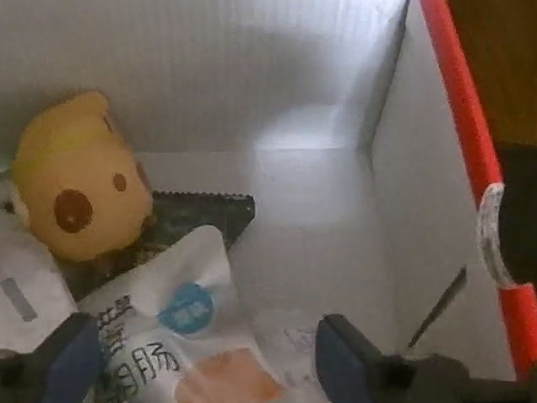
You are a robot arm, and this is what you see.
Looking at this image, is the plush toy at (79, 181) too wide for a gripper whose fingers open to 1.7 cm?
(1) No
(2) Yes
2
Please say which way the plush toy must be moved horizontally for it to be centred in this photo.
(1) left
(2) right
2
